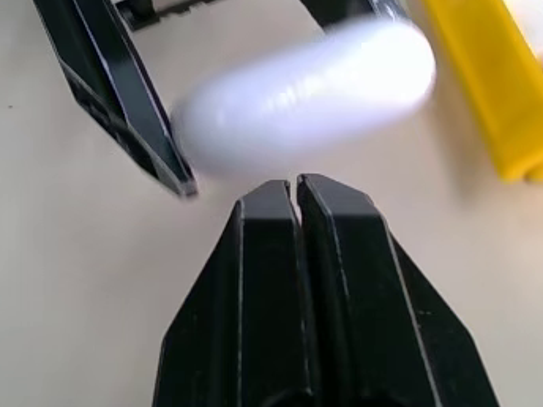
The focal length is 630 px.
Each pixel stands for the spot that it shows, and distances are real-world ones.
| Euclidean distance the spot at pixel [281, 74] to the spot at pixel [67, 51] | 53 mm |
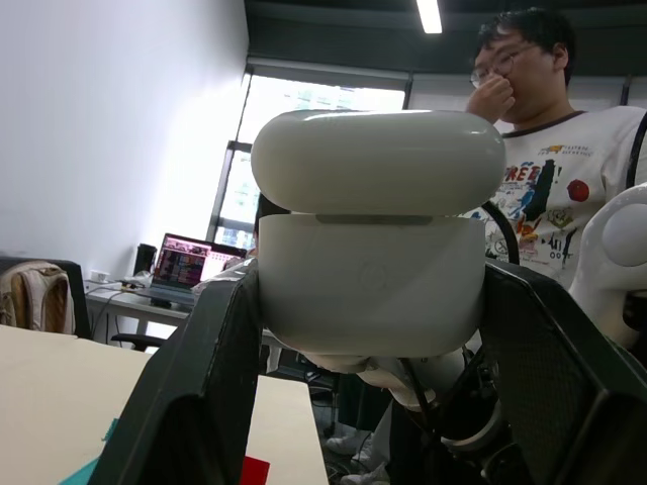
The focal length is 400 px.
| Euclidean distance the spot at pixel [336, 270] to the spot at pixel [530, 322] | 40 mm |
